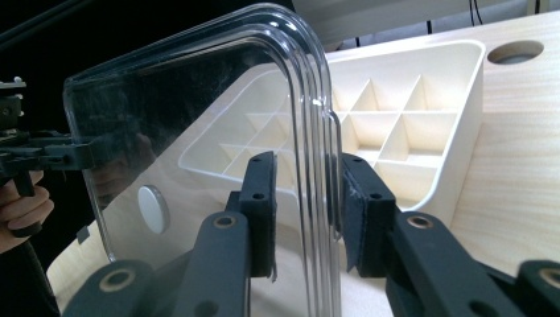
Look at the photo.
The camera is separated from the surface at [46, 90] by 107 centimeters.
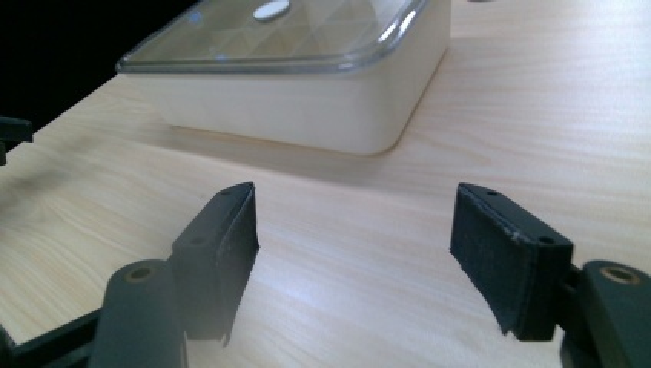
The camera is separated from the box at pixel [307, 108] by 24 centimeters.
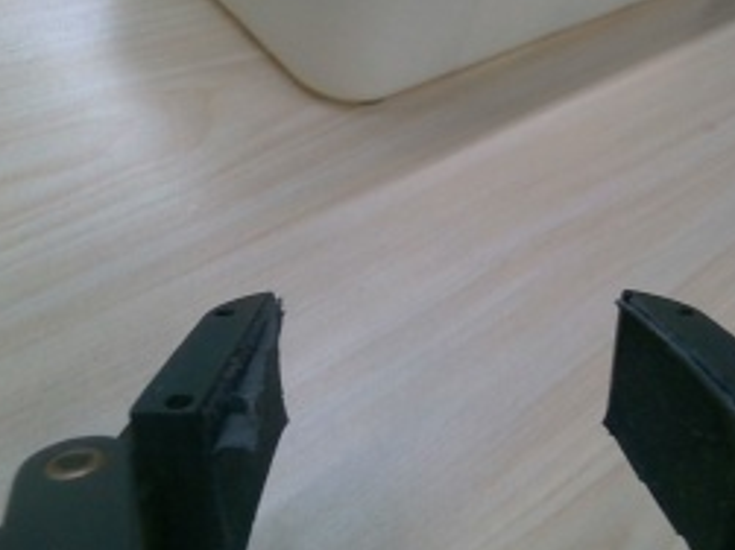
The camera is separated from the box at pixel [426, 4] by 20 centimeters.
